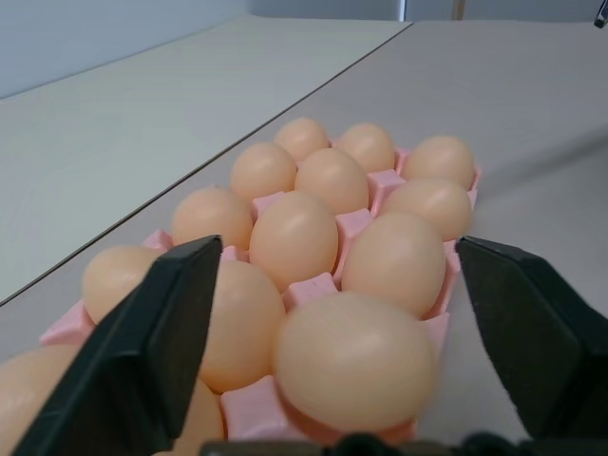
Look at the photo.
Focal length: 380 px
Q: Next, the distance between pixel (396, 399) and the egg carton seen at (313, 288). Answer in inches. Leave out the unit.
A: 2.0
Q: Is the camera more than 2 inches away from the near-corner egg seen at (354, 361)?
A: yes
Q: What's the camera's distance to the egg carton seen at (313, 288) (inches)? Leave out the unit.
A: 5.5
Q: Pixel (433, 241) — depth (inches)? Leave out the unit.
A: 5.5
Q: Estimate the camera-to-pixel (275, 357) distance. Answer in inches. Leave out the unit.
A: 4.4
